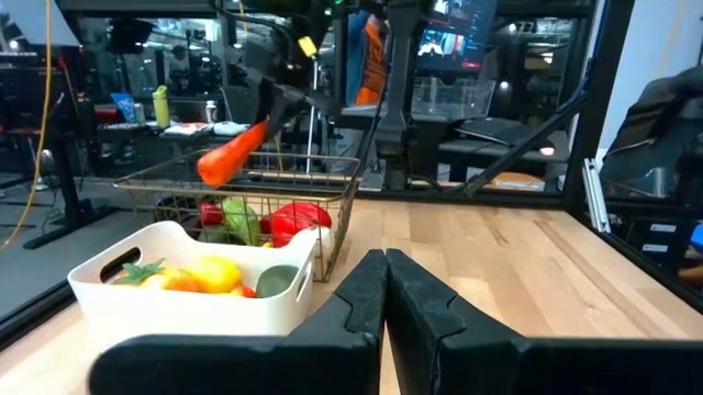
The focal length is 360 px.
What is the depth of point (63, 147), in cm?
231.5
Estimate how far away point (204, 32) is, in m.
3.18
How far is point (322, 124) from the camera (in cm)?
130.2
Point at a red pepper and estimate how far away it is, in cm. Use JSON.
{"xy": [299, 215], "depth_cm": 48.0}
